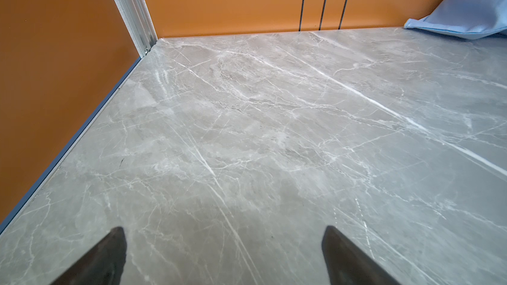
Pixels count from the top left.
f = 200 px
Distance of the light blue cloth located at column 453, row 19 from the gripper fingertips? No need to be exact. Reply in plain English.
The fingertips are 434 millimeters from the light blue cloth.
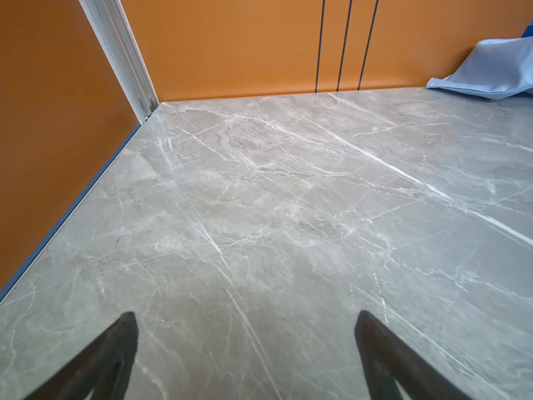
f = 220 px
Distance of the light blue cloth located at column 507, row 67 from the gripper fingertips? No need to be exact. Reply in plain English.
The fingertips are 419 millimeters from the light blue cloth.
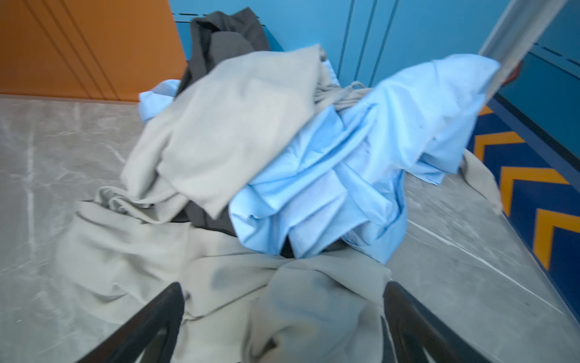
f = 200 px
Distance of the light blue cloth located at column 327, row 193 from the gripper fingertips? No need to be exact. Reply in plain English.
The fingertips are 109 millimeters from the light blue cloth located at column 327, row 193.
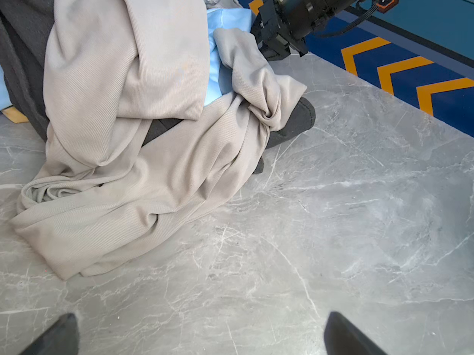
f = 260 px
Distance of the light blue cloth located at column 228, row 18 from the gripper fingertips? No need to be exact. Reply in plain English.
The fingertips are 409 millimeters from the light blue cloth located at column 228, row 18.
